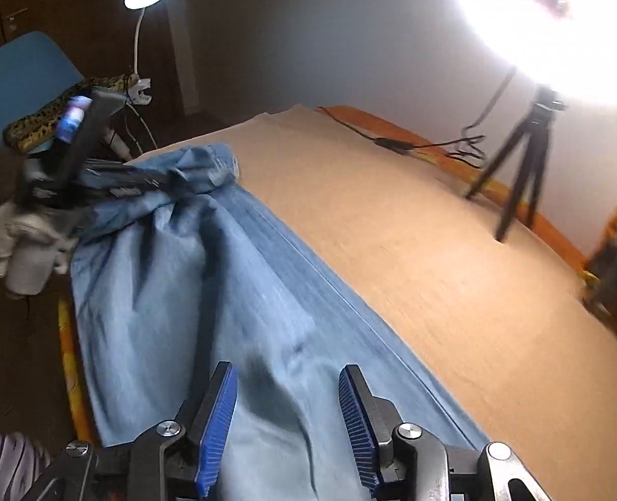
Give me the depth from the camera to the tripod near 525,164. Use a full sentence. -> The distance from the camera to the tripod near 525,164 is 31.0 cm.
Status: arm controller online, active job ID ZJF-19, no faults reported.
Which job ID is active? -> ZJF-19
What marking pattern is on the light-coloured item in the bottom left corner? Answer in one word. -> Stripes
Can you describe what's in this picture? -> A pair of blue denim pants lies on a brown-covered surface, with black gripper fingers in front, another robotic gripper at the left and a bright light on a small tripod at the back.
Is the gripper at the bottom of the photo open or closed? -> It's open.
